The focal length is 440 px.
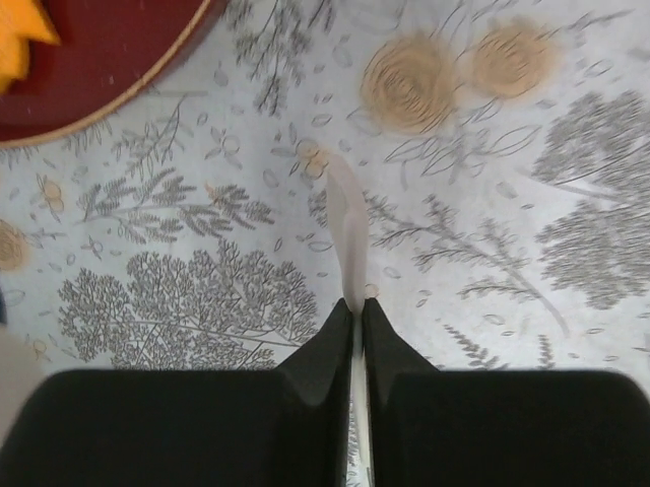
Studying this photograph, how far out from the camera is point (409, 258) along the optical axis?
198mm

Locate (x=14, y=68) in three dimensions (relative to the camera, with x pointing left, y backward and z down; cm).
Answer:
(14.1, -21.3, -8.0)

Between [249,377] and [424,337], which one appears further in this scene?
[424,337]

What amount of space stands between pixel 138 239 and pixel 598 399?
0.235 m

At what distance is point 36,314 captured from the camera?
26.8cm

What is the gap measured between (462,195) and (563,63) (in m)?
0.064

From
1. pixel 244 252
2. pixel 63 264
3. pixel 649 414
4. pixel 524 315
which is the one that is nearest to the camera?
pixel 649 414

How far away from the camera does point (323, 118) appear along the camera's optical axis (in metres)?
0.193

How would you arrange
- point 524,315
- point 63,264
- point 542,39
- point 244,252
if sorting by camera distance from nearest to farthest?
1. point 542,39
2. point 524,315
3. point 244,252
4. point 63,264

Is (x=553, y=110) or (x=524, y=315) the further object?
(x=524, y=315)

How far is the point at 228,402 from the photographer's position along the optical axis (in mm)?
34

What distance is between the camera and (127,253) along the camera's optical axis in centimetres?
23.9

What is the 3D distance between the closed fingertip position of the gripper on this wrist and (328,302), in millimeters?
68

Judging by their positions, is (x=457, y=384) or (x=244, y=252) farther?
(x=244, y=252)

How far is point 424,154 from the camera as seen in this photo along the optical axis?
185mm

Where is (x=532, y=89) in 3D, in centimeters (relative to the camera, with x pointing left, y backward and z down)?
(-8.3, -16.6, -6.1)

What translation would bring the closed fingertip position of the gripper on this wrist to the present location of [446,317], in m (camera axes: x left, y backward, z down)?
(-0.045, -0.051, 0.014)

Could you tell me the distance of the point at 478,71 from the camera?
0.560 ft

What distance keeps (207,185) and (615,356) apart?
0.205m

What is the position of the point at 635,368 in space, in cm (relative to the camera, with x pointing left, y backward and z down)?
(-13.9, -18.1, 5.6)

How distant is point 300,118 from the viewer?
0.642 ft

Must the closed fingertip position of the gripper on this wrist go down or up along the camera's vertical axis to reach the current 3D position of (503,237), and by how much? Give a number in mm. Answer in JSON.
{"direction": "up", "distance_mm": 23}

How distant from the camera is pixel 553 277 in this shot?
0.182m

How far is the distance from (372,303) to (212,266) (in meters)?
0.115

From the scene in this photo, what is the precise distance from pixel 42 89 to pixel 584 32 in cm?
24.4

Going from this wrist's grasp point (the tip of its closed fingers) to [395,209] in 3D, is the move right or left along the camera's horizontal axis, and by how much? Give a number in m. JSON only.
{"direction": "right", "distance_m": 0.020}
